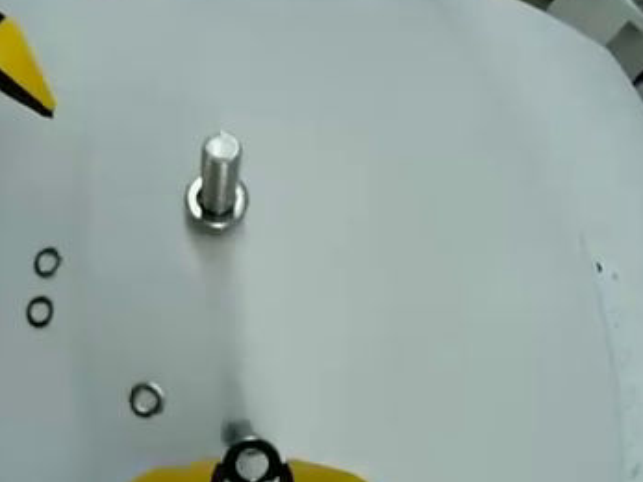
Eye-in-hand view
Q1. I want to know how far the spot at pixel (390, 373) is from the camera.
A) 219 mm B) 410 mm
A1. A

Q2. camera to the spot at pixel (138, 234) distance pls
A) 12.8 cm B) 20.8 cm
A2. B

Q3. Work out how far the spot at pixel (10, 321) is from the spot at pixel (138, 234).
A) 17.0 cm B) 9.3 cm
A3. B

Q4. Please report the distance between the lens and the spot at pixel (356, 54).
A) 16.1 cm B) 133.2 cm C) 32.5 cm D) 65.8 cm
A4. C

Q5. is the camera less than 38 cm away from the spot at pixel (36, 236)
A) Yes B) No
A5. A

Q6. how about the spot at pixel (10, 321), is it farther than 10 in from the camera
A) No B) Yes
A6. A

